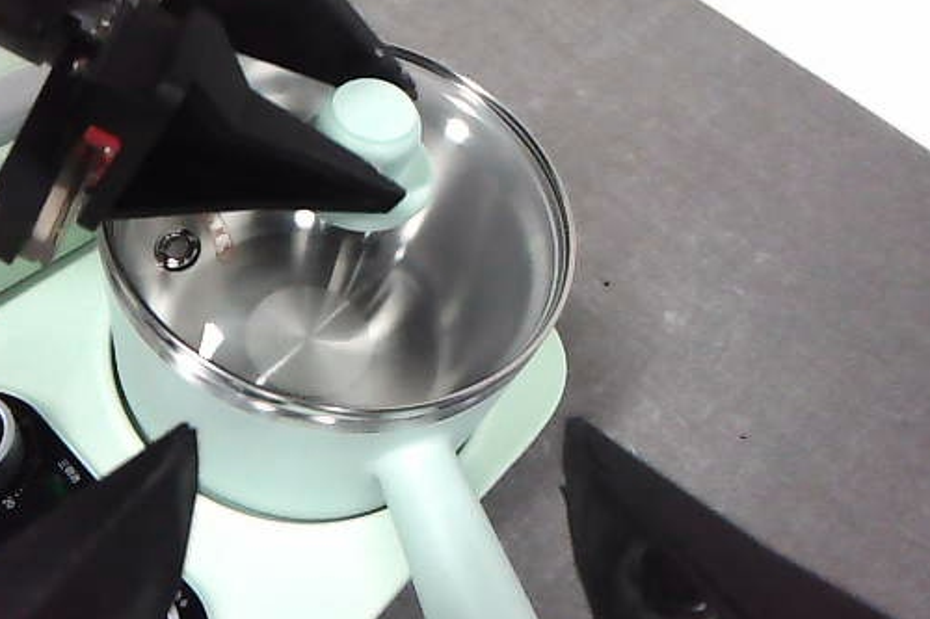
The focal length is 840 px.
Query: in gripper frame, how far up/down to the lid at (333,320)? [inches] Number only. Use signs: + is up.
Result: -3.3
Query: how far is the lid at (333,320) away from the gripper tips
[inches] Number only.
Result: 9.1
